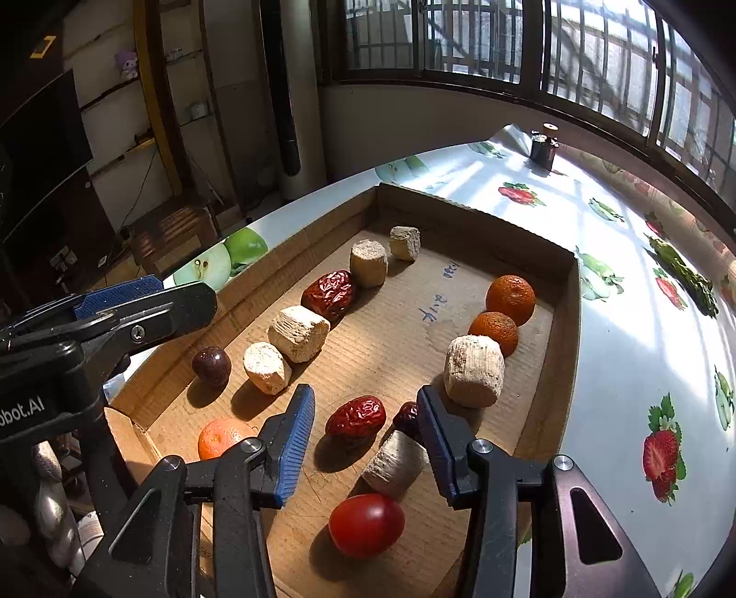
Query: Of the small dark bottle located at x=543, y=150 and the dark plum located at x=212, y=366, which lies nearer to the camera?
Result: the dark plum
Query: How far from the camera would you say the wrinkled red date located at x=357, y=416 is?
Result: around 12.8 cm
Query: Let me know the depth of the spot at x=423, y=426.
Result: around 9.9 cm
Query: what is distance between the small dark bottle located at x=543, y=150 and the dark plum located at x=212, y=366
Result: around 65.5 cm
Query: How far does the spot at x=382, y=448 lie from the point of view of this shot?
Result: around 11.1 cm
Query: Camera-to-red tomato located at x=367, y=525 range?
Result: around 8.9 cm
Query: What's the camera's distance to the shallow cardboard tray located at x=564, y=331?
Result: around 15.3 cm
